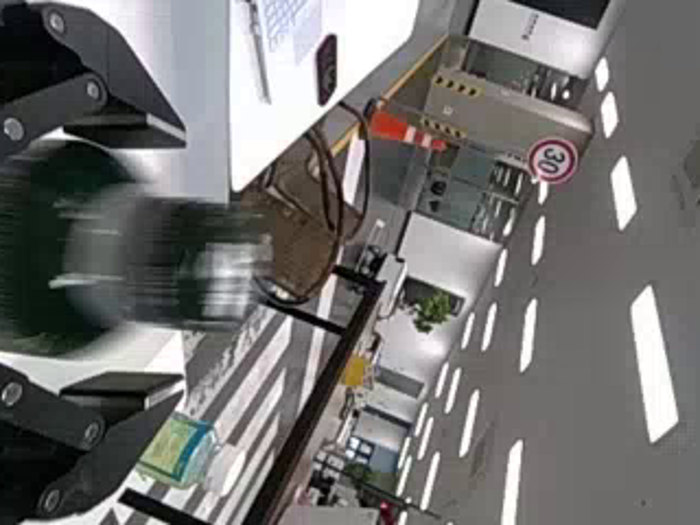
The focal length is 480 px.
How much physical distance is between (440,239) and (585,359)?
22.087 ft

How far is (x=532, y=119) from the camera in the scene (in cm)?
706.5

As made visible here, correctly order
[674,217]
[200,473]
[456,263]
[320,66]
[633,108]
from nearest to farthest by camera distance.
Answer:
[200,473] < [320,66] < [674,217] < [633,108] < [456,263]

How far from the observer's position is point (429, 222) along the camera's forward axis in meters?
10.730

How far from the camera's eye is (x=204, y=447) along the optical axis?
0.426 m

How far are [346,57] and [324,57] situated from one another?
15.4 centimetres

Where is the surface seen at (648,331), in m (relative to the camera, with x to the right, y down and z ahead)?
(2.116, 0.491, 3.170)

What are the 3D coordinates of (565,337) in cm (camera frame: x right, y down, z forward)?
(230.6, 81.0, 487.5)

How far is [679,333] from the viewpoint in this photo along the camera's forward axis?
2.834 metres

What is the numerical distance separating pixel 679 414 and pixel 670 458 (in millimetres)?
250

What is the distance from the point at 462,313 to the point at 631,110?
20.364ft

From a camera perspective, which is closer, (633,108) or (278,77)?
(278,77)

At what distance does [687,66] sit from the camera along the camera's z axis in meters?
4.286

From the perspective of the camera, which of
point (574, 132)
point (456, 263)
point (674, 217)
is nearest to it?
point (674, 217)

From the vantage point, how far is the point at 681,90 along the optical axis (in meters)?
4.221

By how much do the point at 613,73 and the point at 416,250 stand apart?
17.517 ft

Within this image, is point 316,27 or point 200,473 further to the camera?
point 316,27

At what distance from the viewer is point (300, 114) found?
41.11 inches

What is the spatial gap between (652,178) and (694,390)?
240.0 centimetres

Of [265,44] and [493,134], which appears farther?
[493,134]

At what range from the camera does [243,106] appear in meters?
0.805

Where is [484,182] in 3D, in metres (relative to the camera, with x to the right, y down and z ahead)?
(3.004, -1.776, 10.306)

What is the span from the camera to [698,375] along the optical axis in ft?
8.227
